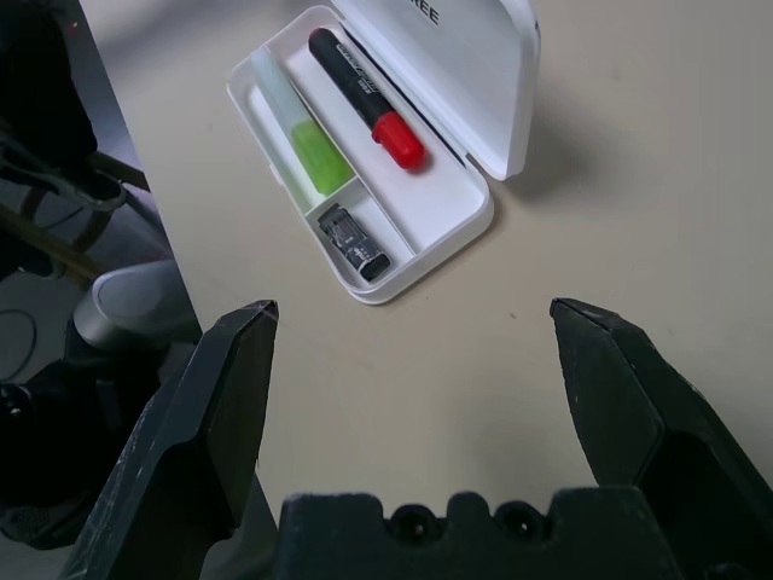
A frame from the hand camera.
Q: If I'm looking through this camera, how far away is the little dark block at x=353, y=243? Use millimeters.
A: Approx. 238 millimeters.
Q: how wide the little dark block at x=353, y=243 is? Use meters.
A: Approx. 0.017 meters.
